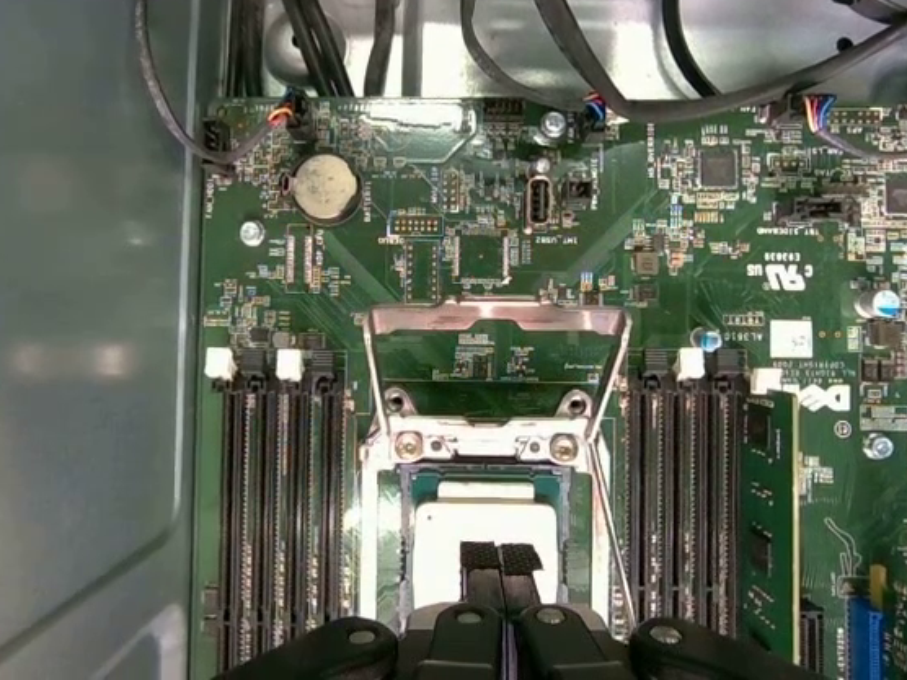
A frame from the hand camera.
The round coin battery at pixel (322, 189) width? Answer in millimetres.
Around 20 millimetres.
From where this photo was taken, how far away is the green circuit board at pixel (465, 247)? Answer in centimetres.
Around 20.3 centimetres.
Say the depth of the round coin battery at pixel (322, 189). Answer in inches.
Around 7.8 inches.
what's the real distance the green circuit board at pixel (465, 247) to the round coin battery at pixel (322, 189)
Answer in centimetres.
Around 4.8 centimetres.
